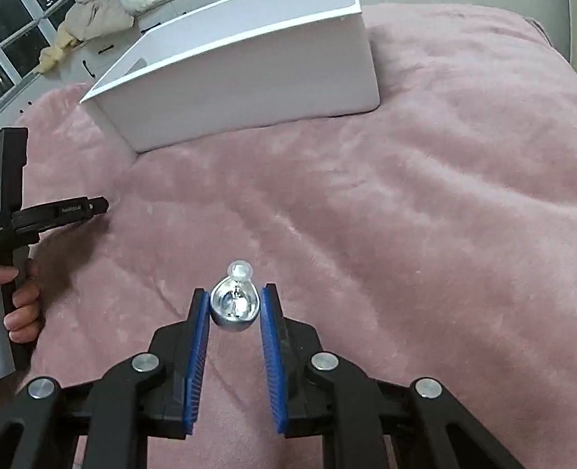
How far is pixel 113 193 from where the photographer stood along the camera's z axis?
34.1 centimetres

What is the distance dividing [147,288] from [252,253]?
88 millimetres

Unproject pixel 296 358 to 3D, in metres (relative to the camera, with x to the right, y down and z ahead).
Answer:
(0.003, 0.033, 0.088)

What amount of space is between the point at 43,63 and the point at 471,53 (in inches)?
89.52

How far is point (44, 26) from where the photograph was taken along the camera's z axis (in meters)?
1.919

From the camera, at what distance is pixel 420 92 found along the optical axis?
0.844 feet

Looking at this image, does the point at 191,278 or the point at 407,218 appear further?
the point at 191,278

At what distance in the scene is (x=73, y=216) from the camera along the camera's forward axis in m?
0.256

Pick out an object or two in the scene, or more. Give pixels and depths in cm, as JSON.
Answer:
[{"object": "blanket", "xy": [431, 229], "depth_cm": 17.8}, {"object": "silver teardrop earring", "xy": [234, 310], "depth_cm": 11.8}]

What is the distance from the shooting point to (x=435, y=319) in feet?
0.486

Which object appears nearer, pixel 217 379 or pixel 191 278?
pixel 217 379

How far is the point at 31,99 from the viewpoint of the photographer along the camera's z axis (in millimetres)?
1513

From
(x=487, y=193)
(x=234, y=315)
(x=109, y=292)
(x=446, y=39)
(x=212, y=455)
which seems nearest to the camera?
(x=234, y=315)

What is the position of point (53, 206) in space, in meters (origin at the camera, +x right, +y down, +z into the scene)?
(-0.196, -0.021, 0.237)

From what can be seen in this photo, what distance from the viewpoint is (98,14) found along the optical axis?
49.14 inches

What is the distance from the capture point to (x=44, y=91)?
158.8 centimetres

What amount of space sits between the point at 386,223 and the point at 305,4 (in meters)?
0.297

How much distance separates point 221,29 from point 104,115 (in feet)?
0.613
